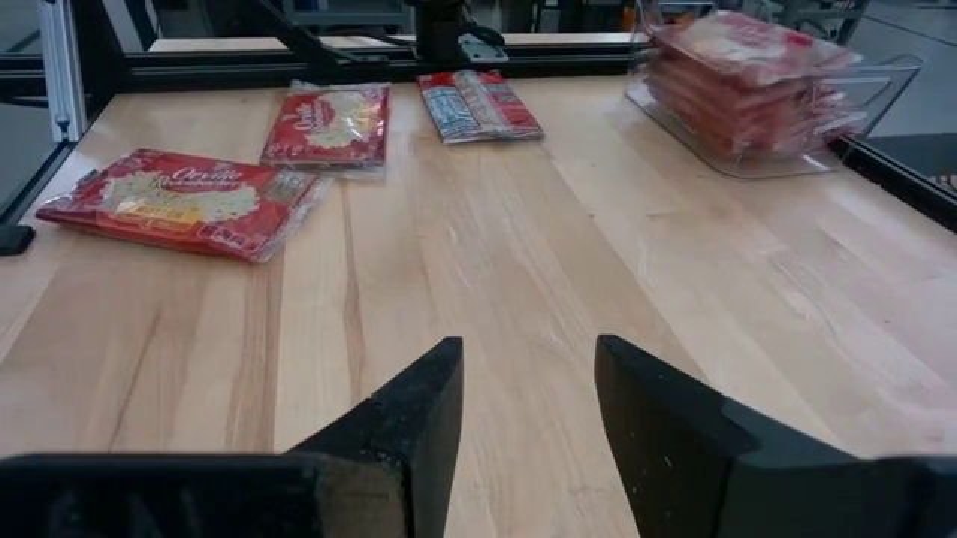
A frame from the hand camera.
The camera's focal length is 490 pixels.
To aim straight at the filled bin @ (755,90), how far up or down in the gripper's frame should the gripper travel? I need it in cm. up by 5.6 centimeters
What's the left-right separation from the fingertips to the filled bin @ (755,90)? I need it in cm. right by 22.3 centimeters
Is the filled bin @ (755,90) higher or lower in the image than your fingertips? higher
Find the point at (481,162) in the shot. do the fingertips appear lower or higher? lower
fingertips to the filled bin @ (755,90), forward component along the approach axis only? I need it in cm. about 34.7 centimeters
